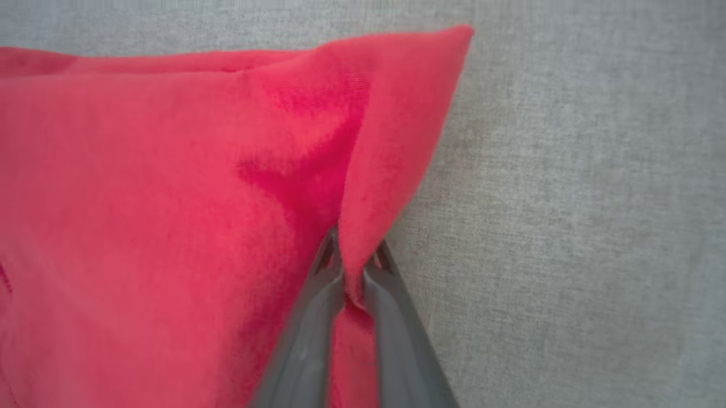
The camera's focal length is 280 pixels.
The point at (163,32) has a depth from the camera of 11.7 cm.
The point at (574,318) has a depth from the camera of 8.8 cm.
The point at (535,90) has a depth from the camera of 8.7 cm.
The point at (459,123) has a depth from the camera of 9.2 cm.
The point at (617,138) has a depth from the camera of 8.2 cm.
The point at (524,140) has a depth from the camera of 8.8 cm.
